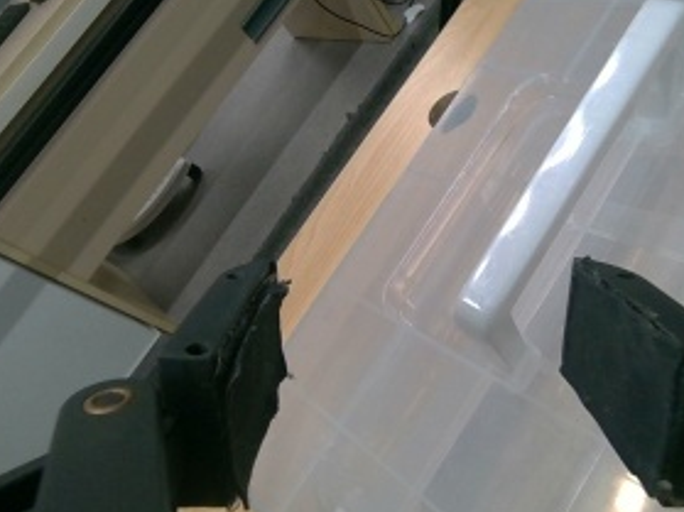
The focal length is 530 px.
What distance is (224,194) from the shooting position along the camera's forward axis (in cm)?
179.1

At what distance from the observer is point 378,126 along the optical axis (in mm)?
571

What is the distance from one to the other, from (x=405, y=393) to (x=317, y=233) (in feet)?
0.677

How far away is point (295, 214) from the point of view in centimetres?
154.8

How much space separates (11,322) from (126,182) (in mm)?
418

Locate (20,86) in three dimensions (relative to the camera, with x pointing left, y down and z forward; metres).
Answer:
(0.674, -0.356, 1.148)

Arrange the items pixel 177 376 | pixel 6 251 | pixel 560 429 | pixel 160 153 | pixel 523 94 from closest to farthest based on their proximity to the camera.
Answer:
1. pixel 177 376
2. pixel 560 429
3. pixel 523 94
4. pixel 6 251
5. pixel 160 153

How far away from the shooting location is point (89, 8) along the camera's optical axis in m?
1.195

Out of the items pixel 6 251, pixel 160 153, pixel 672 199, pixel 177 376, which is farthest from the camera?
pixel 160 153

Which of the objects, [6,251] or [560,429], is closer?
[560,429]

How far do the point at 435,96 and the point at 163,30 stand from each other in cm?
100.5

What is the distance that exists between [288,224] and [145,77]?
1.711ft

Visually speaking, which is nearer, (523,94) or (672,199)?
(672,199)

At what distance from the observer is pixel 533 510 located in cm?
30.5

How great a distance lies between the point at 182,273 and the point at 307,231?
1.249m

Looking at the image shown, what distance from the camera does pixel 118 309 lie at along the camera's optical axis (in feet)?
4.632

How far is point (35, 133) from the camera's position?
3.016ft

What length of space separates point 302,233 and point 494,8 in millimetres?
314

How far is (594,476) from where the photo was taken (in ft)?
0.968

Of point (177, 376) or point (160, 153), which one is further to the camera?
point (160, 153)

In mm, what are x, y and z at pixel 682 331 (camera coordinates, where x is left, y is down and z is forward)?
(-48, 11, 72)

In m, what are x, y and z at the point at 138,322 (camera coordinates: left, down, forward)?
(0.546, 0.179, 1.452)

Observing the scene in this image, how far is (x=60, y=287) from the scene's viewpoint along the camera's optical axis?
130.0cm
